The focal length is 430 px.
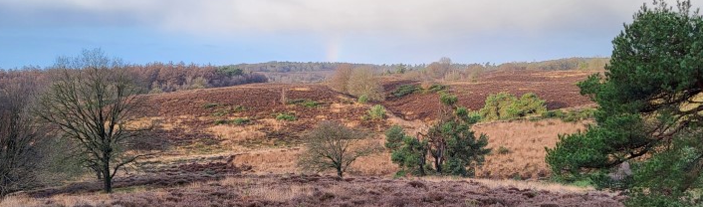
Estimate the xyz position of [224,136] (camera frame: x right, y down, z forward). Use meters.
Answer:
(-18.69, 4.91, 63.80)

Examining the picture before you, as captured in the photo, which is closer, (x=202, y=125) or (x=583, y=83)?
(x=583, y=83)

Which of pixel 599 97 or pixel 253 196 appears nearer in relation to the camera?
pixel 599 97

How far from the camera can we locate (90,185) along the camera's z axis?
2680 cm

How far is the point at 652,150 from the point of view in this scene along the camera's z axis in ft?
26.9

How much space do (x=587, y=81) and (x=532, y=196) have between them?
979 centimetres

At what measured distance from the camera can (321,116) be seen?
7690cm

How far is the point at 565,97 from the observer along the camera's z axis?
254ft

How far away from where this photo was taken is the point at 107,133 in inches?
955

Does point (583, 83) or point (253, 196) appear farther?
point (253, 196)

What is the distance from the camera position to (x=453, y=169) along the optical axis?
2772 centimetres

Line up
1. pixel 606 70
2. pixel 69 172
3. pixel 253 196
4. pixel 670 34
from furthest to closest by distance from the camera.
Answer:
pixel 69 172, pixel 253 196, pixel 606 70, pixel 670 34

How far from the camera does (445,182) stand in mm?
21642

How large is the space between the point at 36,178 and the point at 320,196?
57.0ft

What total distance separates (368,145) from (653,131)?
25359 mm

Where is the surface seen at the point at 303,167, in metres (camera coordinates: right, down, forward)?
(-3.23, 4.30, 29.04)

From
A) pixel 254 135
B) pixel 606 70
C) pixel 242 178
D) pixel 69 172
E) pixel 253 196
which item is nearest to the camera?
pixel 606 70

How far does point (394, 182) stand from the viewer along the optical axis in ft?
70.9

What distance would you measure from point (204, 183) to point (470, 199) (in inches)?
625

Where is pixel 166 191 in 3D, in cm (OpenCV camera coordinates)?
(-820, 391, 1927)

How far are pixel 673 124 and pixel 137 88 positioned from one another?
23.6 m

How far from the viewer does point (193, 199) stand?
15464 mm

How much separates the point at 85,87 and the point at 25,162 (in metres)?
5.58
